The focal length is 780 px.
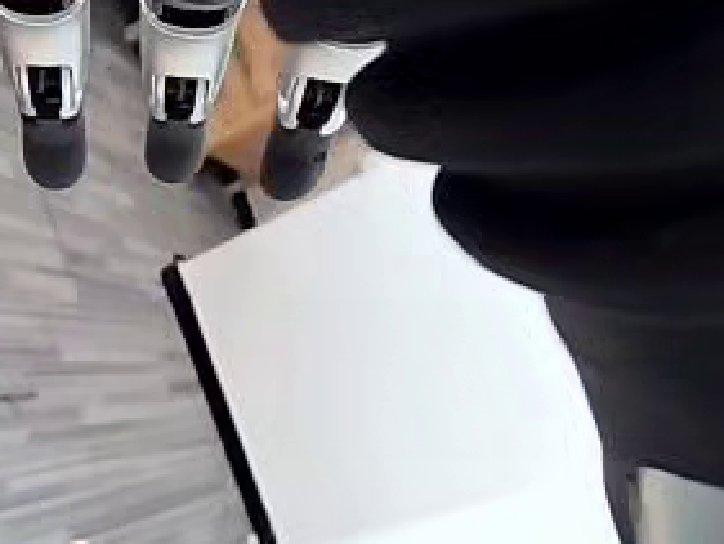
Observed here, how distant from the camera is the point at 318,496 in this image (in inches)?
59.83

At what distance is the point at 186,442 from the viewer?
4.634 ft

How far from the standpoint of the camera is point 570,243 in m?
0.076

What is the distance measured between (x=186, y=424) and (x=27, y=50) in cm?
135.4

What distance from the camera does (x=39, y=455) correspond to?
1020 millimetres

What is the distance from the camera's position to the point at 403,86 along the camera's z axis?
0.074 meters

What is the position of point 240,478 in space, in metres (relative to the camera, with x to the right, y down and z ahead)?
(-0.244, 0.418, 1.545)

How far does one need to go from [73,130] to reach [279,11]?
0.405 ft

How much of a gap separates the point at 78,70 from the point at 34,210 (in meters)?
1.166

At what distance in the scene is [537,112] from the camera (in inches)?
2.58

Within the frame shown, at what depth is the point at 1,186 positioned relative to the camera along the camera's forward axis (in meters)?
1.163

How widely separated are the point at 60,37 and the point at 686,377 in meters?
0.127

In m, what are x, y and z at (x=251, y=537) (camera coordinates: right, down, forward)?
(-0.218, 0.523, 1.507)

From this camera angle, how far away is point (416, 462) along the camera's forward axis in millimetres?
1483

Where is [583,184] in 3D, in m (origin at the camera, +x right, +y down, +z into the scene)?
(0.019, -0.007, 0.072)

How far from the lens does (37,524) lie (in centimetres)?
96.5

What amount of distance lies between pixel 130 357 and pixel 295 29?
1.331m
